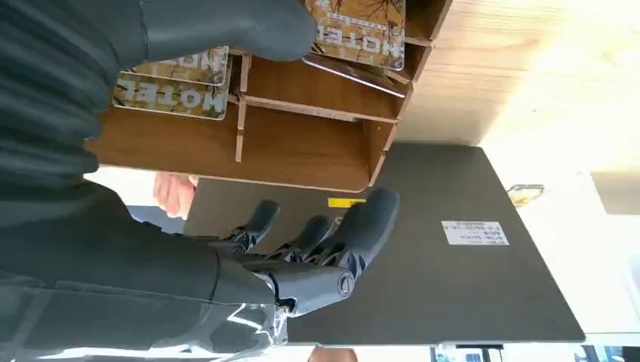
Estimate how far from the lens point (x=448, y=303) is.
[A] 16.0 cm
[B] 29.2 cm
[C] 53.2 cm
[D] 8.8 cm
B
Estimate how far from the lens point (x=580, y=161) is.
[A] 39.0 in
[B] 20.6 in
B
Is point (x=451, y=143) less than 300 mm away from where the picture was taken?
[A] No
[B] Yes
A
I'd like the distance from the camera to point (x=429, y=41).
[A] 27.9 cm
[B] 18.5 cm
B
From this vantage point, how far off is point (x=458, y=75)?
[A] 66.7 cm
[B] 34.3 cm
B
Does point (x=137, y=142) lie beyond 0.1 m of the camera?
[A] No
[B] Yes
B
